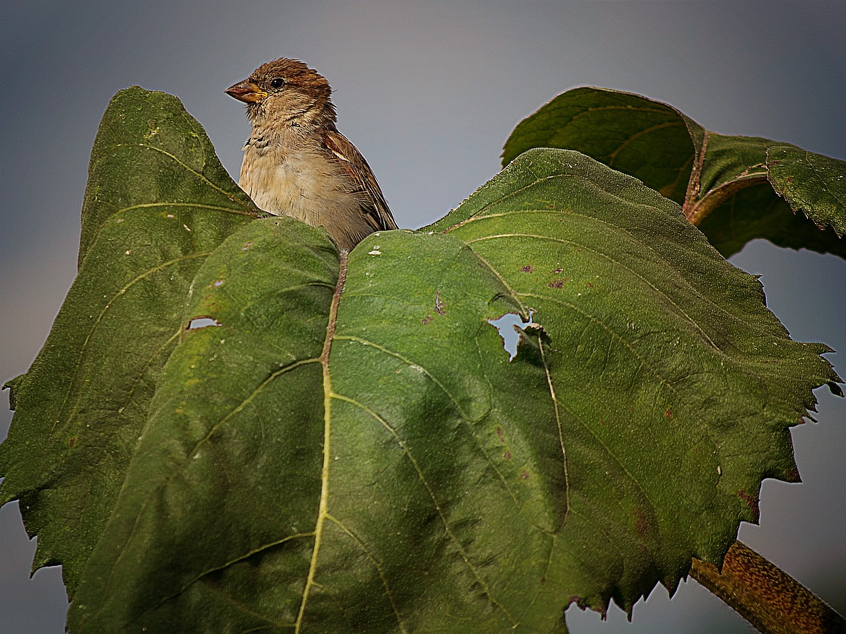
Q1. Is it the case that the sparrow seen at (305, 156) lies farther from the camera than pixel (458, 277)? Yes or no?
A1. Yes

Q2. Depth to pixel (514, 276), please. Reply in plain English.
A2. The estimated depth of pixel (514, 276) from the camera is 0.300 m.

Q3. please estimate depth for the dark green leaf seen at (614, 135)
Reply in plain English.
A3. The scene depth at the dark green leaf seen at (614, 135) is 0.460 m.

